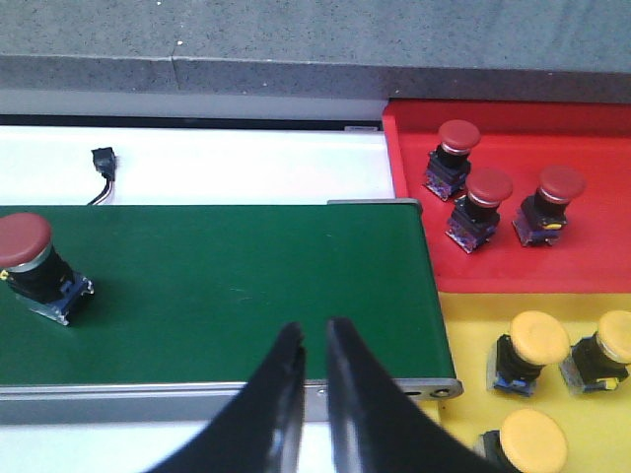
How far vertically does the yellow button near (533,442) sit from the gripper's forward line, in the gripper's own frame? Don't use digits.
Down: fourteen centimetres
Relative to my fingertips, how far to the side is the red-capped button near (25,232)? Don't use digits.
Left: seventeen centimetres
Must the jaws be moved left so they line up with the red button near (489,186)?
No
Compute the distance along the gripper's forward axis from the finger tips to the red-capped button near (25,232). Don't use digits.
Sixteen centimetres
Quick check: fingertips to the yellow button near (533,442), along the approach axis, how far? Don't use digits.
Twelve centimetres
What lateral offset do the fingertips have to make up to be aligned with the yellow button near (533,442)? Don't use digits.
Right: twelve centimetres
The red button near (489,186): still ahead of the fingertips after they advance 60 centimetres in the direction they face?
No
